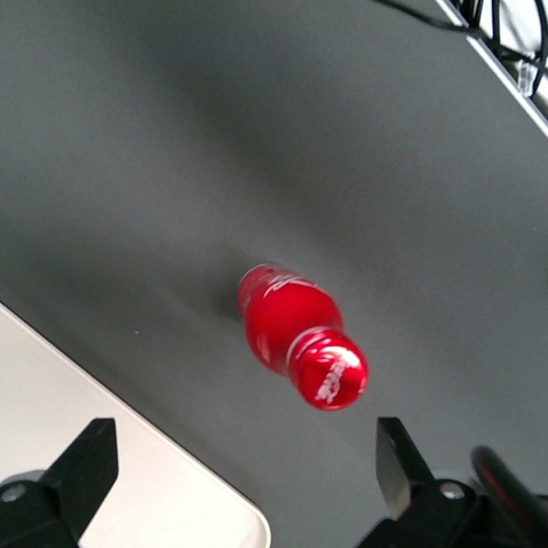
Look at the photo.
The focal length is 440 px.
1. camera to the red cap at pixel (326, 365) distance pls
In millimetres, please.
157 millimetres
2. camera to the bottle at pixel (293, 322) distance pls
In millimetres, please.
198 millimetres
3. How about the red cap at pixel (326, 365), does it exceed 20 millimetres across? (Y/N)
Y
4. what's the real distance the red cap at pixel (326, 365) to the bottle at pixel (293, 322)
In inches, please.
1.7 inches
